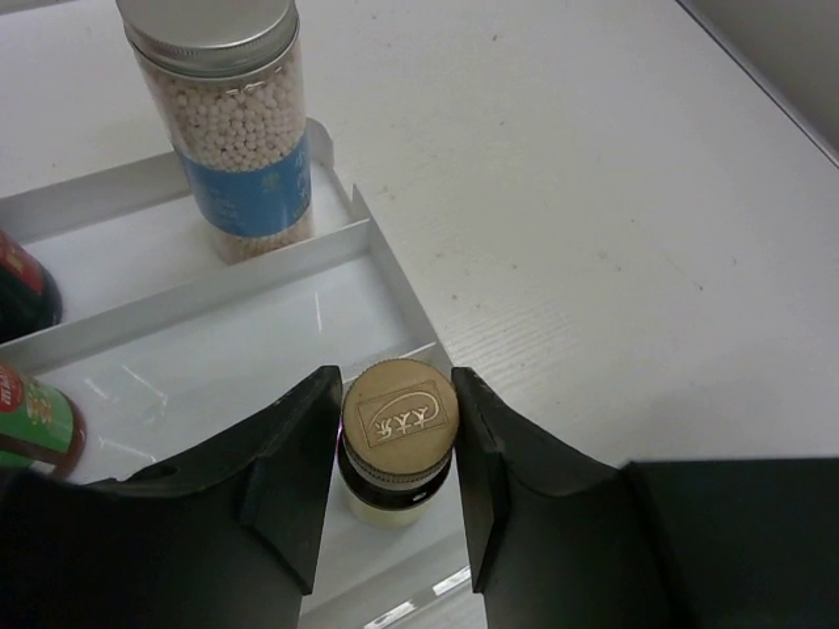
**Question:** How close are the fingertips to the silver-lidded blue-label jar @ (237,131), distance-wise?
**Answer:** 4.6 in

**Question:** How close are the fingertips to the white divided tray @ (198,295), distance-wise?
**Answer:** 6.4 in

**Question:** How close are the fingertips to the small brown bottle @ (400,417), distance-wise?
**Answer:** 1.1 in

